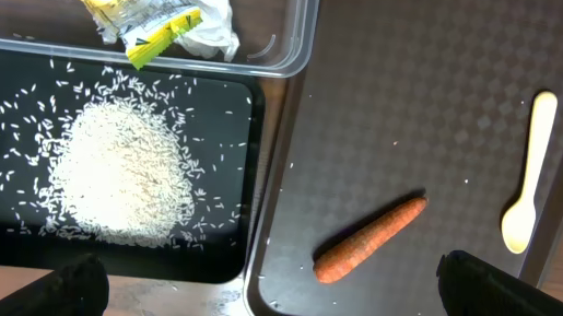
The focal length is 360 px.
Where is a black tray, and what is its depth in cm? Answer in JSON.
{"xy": [460, 28], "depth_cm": 32.7}
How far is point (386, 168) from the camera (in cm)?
34.6
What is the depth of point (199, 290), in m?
0.36
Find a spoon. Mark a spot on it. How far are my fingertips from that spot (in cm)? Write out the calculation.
Where the fingertips would meet: pixel (266, 271), depth ≈ 9.5 cm
Spoon: pixel (519, 217), depth ≈ 35.5 cm
Forward = object depth - fingertip depth = 35.5 - 9.5 = 26.0 cm
Right of the fingertips ≈ 25.3 cm
Down from the fingertips ≈ 3.8 cm
Total distance = √(forward² + right² + down²) = √(26.0² + 25.3² + 3.8²) = 36.5 cm
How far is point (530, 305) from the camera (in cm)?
6.2
